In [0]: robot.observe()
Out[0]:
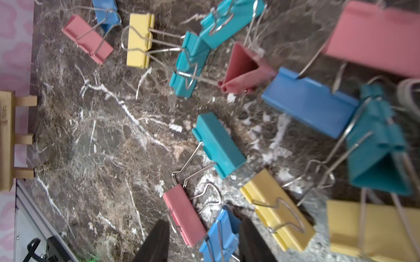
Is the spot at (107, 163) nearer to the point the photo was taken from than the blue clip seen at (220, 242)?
No.
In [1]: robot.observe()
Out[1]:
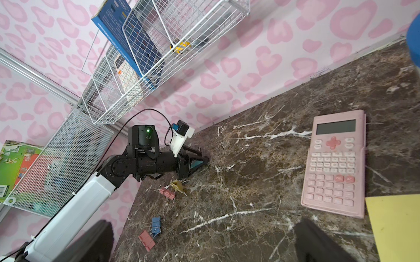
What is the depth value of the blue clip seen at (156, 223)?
61 centimetres.
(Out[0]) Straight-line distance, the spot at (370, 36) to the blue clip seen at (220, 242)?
16 centimetres.
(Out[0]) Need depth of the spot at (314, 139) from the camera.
14 centimetres.
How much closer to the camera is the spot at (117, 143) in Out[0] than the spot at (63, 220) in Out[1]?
12 centimetres.
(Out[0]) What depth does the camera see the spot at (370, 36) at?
10 centimetres.
